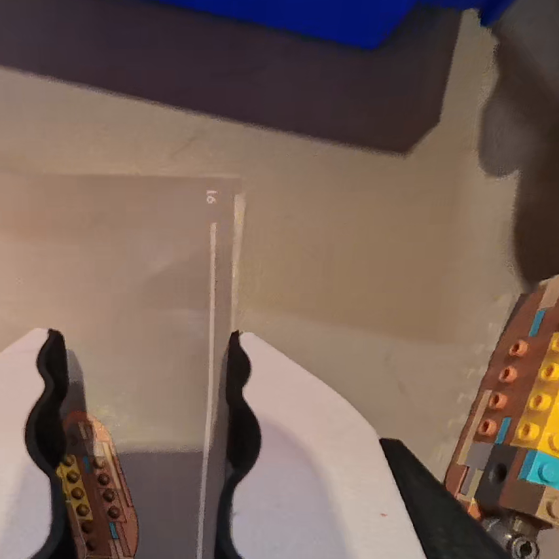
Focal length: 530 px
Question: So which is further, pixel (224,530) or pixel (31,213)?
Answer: pixel (31,213)

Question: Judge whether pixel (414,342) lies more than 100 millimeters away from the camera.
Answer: yes

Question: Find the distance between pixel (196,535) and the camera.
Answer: 147 millimeters

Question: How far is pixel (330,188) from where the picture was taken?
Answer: 181 millimeters

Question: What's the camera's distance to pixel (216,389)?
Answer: 158 millimeters

